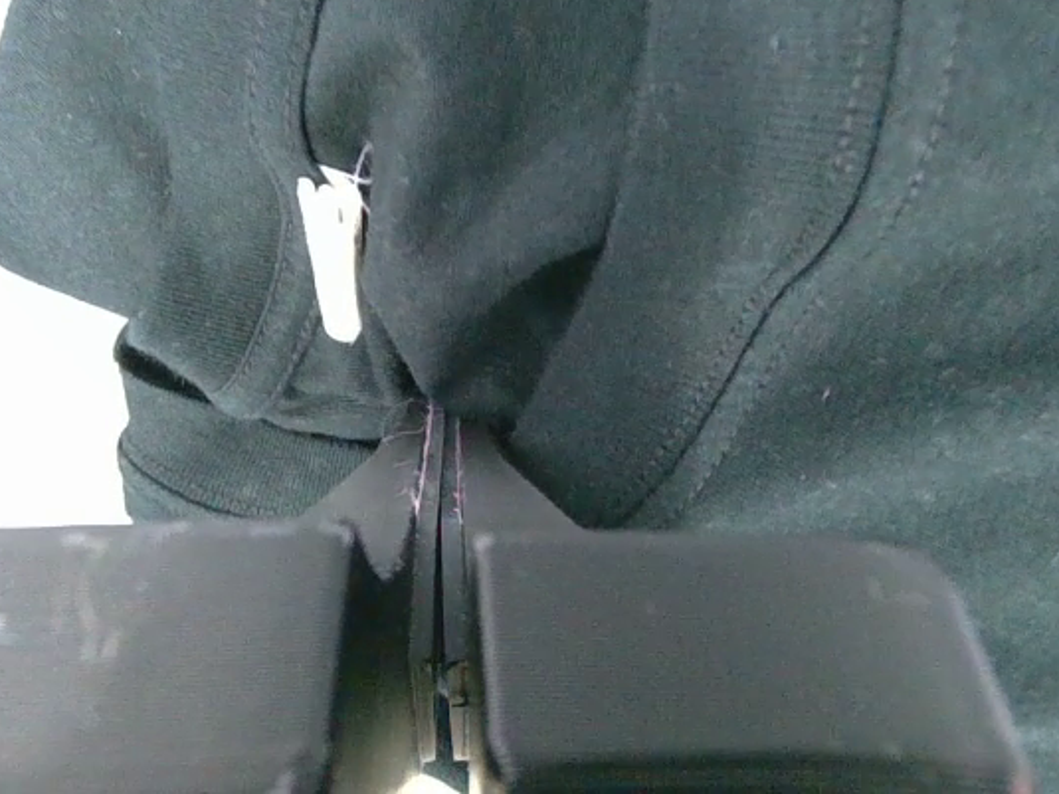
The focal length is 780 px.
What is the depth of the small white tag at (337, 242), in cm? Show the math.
Real span ≈ 2.9 cm
Endpoints: (323, 166), (356, 338)
Apparent span = √((356 - 323)² + (338 - 166)²) = 175 px
Distance = focal length · real span / apparent span = 780 · 2.9 / 175 = 12.9 cm
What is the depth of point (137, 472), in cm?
15.8
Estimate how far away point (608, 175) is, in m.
0.119
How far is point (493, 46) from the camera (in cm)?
11.4
